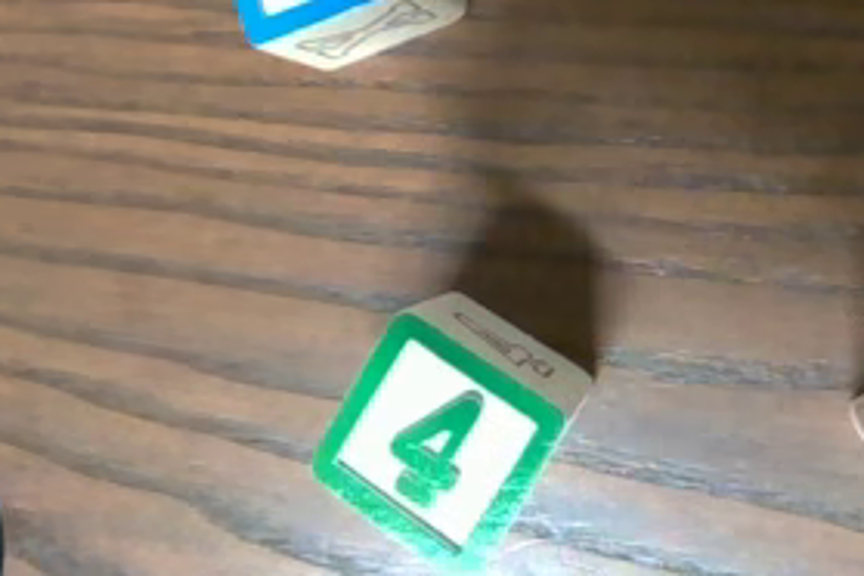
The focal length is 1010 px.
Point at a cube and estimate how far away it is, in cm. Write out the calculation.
Location: (447, 428)
Edges: (363, 374), (534, 481)
Apparent size = √((534 - 363)² + (481 - 374)²) = 202 px
Actual size ≈ 2.9 cm
Distance = focal length · actual size / apparent size = 1010 · 2.9 / 202 = 14.5 cm
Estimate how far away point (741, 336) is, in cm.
16.7
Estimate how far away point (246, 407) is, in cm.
18.8
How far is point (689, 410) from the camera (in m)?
0.17
